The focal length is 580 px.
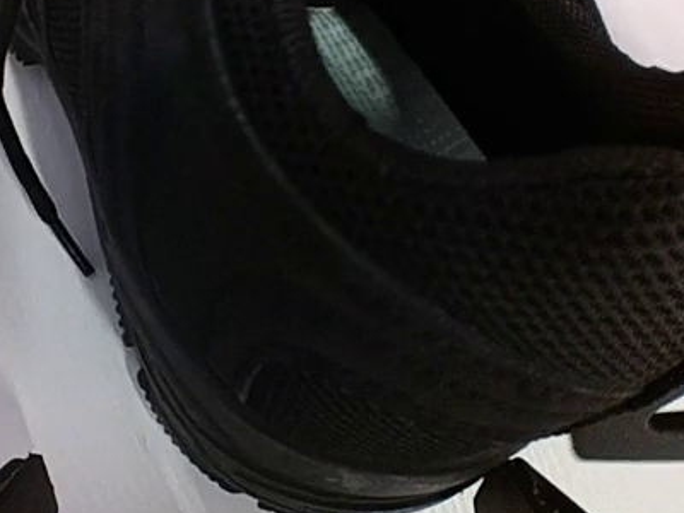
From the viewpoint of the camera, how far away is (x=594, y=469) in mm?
177

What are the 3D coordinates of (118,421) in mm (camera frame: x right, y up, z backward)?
(-52, -41, -129)

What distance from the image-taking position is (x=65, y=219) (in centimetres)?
13.4

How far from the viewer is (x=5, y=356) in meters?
0.122

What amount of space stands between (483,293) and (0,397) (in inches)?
4.65

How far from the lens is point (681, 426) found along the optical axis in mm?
96

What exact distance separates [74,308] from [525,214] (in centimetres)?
11.5

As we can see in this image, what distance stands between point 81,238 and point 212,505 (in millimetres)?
74

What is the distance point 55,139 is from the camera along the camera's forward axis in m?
0.137

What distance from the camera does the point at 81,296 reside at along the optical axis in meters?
0.132

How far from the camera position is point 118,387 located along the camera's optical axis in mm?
131

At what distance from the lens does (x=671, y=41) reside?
10.15 inches

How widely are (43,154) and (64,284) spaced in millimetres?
35

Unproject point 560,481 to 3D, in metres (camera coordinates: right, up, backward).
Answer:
(0.071, -0.073, -0.171)

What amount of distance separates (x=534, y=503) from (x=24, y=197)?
132mm

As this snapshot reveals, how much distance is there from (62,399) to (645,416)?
126 mm

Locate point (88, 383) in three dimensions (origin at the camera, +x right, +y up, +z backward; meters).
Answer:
(-0.060, -0.032, -0.128)

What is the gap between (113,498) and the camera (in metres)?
0.124
